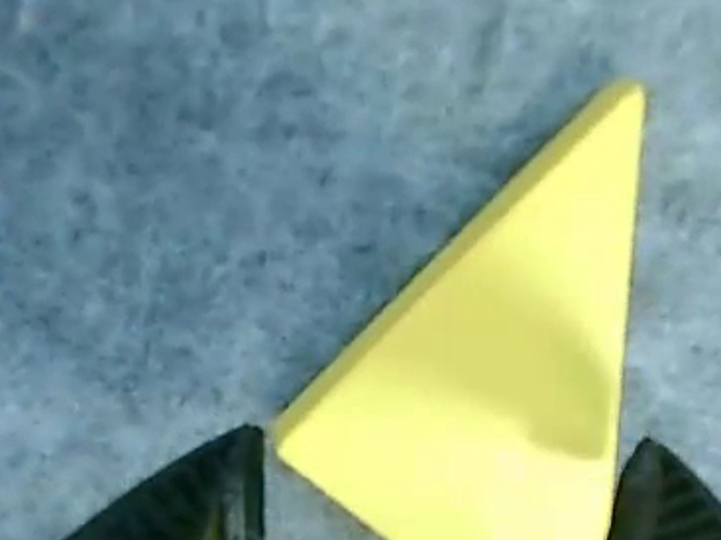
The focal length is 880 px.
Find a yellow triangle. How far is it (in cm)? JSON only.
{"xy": [458, 427], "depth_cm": 12.6}
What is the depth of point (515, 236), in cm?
11.8
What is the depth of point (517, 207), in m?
0.116
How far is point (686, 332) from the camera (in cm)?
13.0
